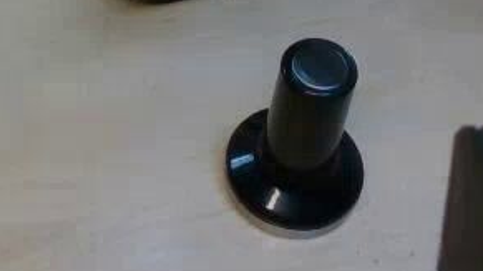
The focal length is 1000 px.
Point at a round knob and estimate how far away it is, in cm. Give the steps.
Position in the image: (319, 70)
Edge pixels: (275, 96), (346, 114)
Apparent size = √((346 − 275)² + (114 − 96)²) = 73 px
Real size ≈ 2.3 cm
Distance from the camera = focal length × real size / apparent size = 1000 × 2.3 / 73 = 31.5 cm
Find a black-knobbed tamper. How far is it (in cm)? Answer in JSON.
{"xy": [292, 162], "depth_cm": 34.6}
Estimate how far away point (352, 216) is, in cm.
36.2
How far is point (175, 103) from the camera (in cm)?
39.3
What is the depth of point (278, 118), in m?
0.339
